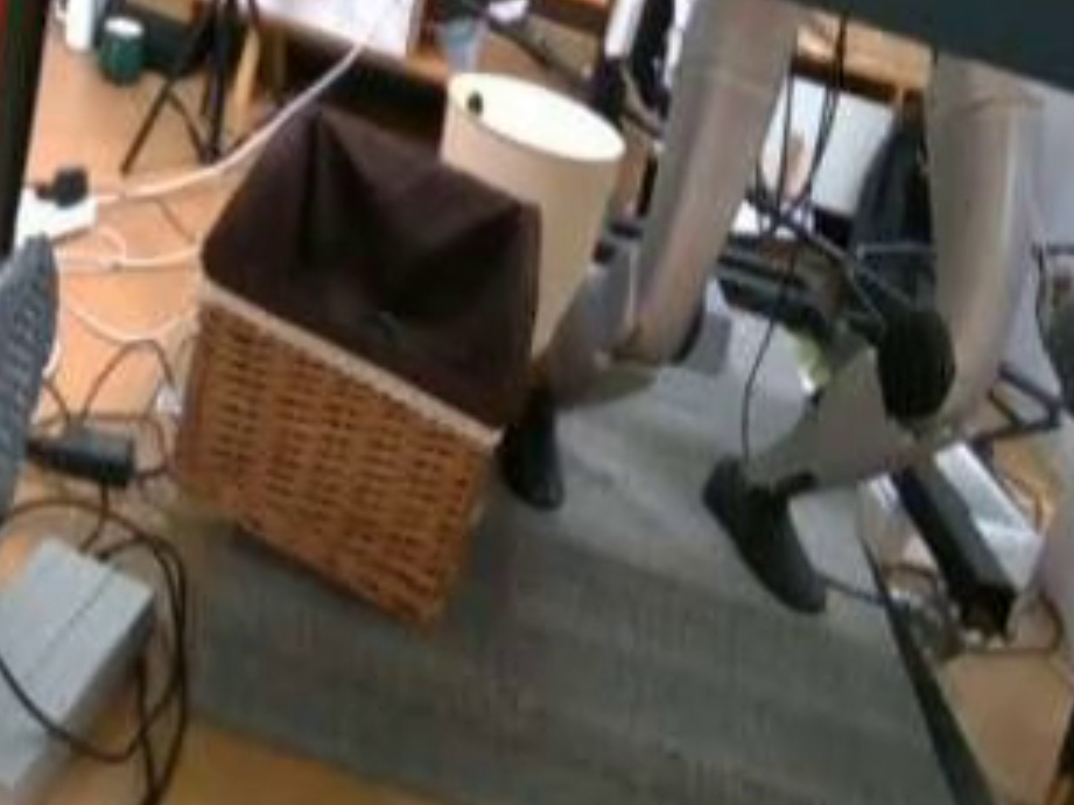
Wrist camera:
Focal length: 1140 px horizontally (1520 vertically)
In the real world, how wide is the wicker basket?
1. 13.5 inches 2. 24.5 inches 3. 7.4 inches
3
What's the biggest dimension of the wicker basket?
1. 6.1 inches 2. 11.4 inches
2
